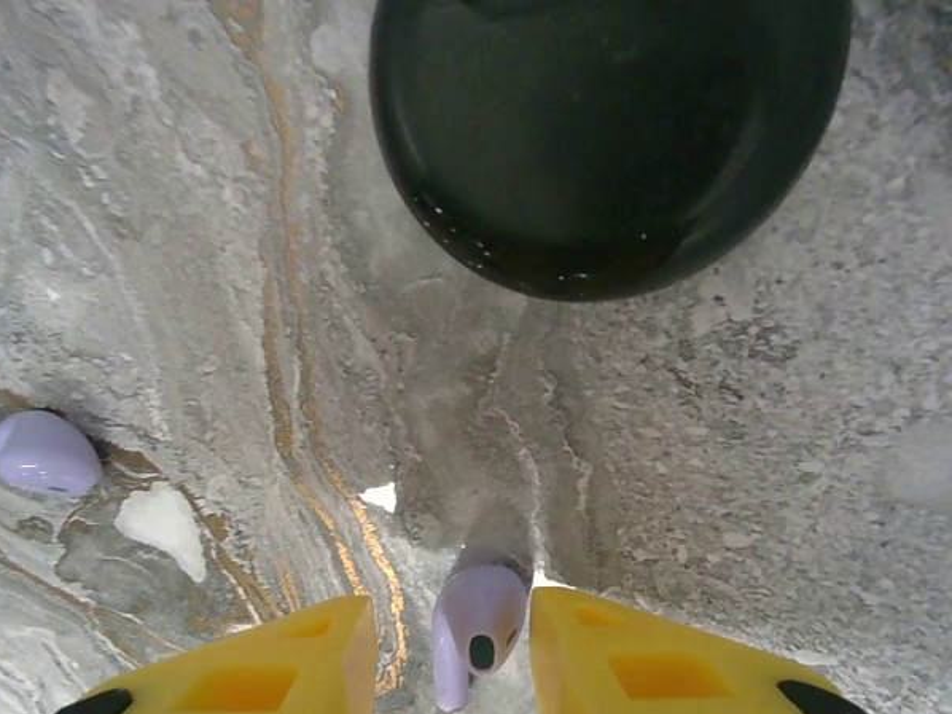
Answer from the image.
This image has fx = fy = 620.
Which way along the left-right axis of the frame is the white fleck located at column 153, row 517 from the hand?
left
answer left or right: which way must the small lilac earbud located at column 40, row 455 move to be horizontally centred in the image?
right
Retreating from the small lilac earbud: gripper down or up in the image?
down
